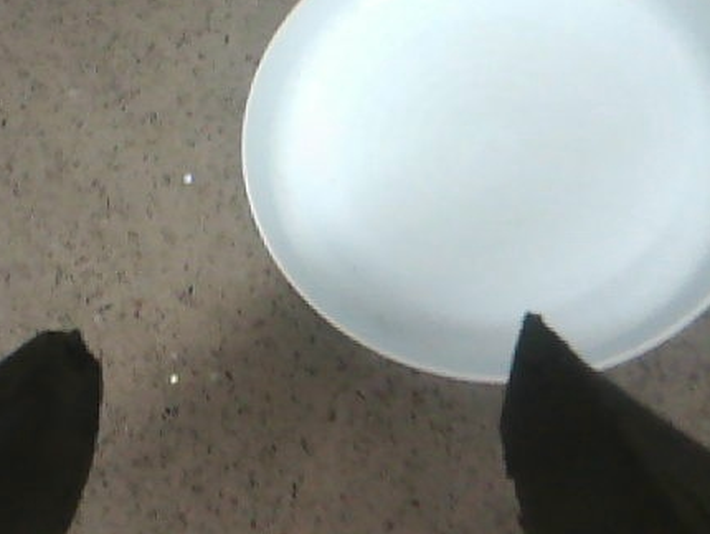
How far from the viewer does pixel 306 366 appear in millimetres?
295

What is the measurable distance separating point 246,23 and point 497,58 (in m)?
0.10

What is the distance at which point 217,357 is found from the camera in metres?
0.30

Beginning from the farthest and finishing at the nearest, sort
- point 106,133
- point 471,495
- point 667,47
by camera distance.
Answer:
1. point 106,133
2. point 667,47
3. point 471,495

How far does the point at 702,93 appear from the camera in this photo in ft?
0.97

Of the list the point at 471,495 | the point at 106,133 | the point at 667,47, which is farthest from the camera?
the point at 106,133

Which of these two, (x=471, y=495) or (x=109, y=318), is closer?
(x=471, y=495)

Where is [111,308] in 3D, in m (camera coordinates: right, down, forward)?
(-0.094, 0.016, 0.308)

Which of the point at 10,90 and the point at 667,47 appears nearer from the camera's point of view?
the point at 667,47

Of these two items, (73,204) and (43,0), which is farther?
(43,0)

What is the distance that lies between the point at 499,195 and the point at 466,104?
3.9 cm

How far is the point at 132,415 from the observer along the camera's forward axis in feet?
0.97

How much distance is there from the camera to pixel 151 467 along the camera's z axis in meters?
0.29

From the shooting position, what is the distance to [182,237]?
0.31 metres

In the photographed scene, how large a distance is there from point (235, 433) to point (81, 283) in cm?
8.5

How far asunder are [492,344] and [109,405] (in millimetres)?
140

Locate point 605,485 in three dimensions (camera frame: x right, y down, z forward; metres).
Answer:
(0.027, 0.023, 0.092)

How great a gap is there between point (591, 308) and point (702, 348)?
0.04 m

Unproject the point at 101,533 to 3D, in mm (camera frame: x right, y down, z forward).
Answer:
(-89, 93, 287)

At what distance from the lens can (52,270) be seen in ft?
1.03

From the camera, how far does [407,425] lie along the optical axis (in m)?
0.29

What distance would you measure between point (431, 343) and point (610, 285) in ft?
0.21

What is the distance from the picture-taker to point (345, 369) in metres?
0.29
